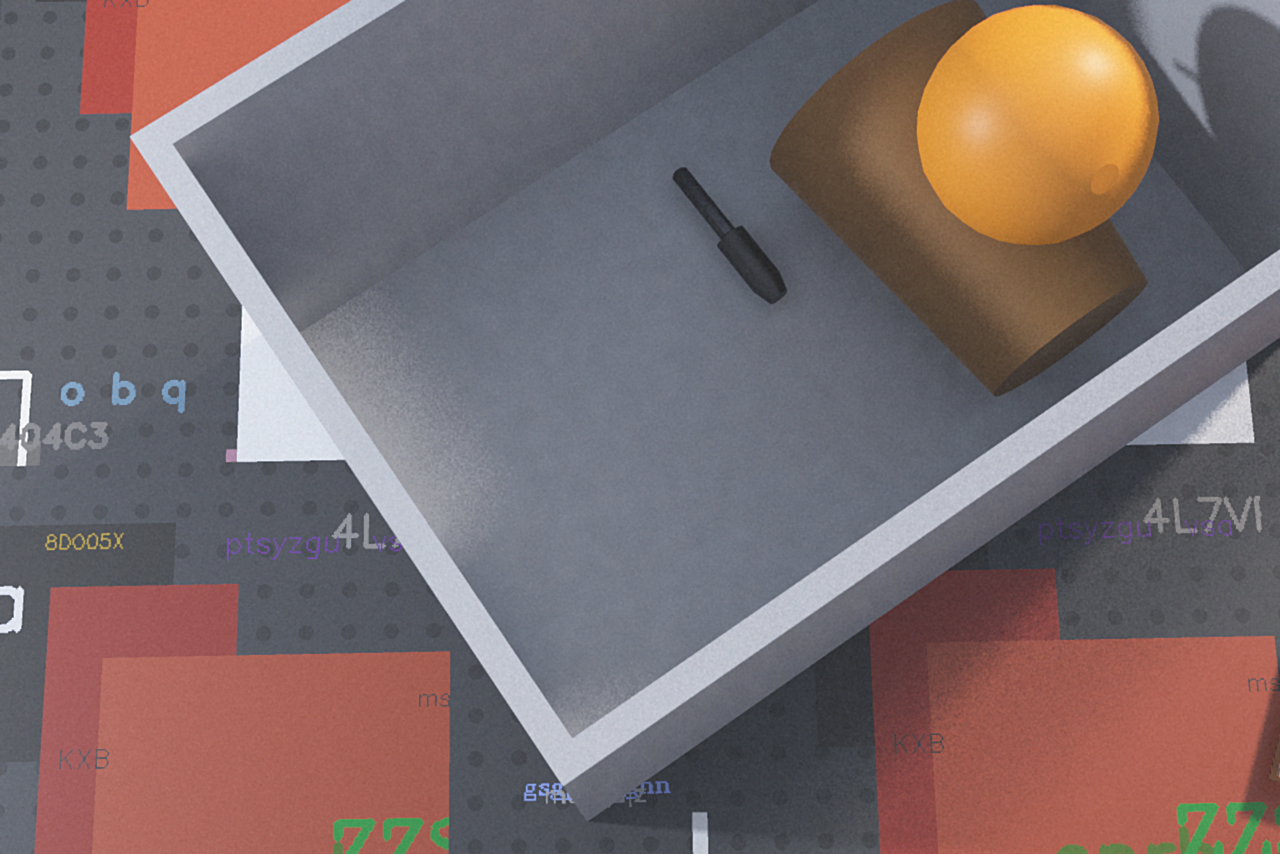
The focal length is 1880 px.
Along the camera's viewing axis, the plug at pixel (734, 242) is 25.3 inches out.
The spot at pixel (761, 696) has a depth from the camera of 23.7 inches.
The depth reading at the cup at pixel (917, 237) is 23.0 inches.
